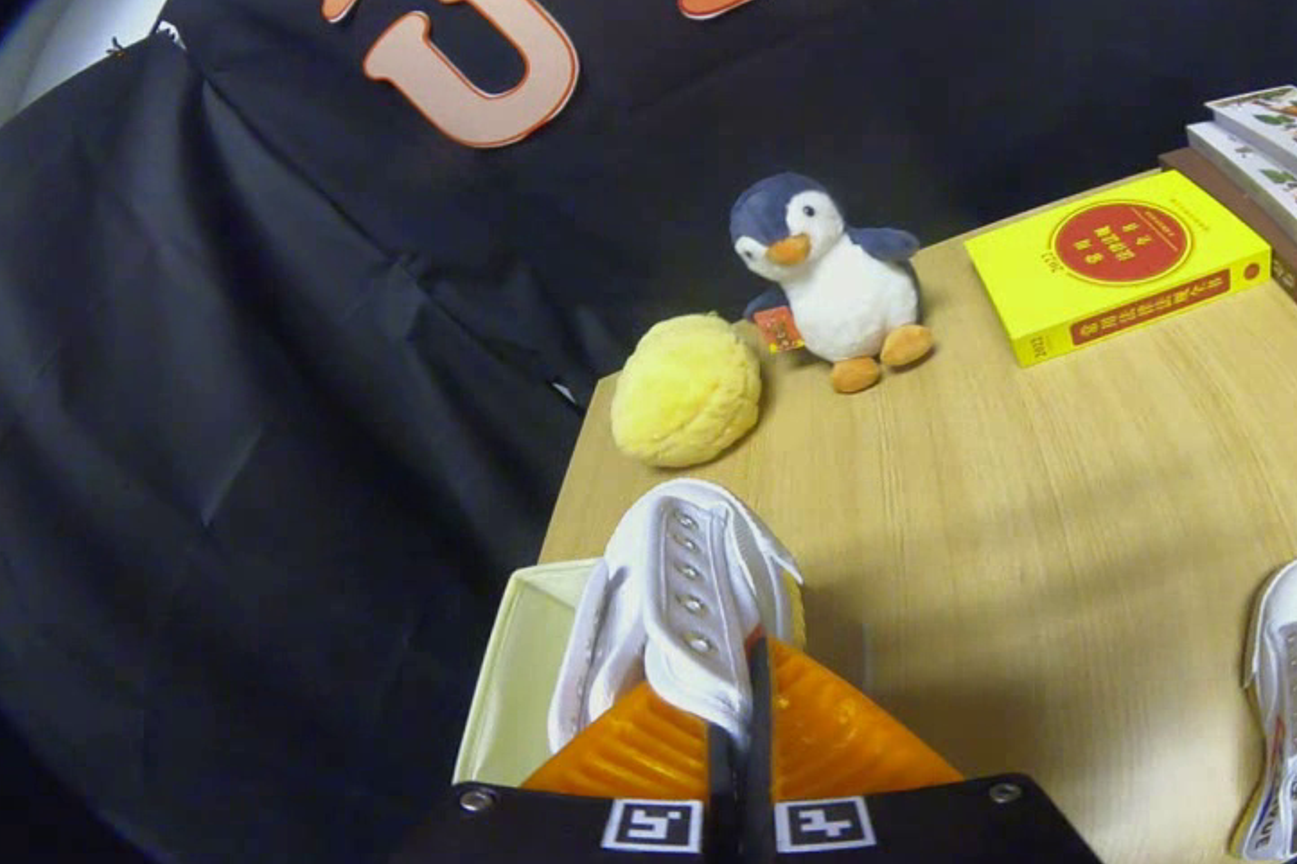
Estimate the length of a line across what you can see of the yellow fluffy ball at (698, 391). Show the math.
True size ≈ 15.2 cm
Edges: (609, 391), (764, 391)
Size in pixels = 764 − 609 = 155 px
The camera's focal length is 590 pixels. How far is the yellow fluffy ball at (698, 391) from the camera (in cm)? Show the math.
Distance = focal length × true size ÷ size in pixels = 590 × 15.2 ÷ 155 = 57.9 cm
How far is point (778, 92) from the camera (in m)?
0.62
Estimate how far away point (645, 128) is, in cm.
69.0
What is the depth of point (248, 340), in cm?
70.0
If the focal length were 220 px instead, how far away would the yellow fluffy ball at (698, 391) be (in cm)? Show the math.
Distance = focal length × true size ÷ size in pixels = 220 × 15.2 ÷ 155 = 21.6 cm
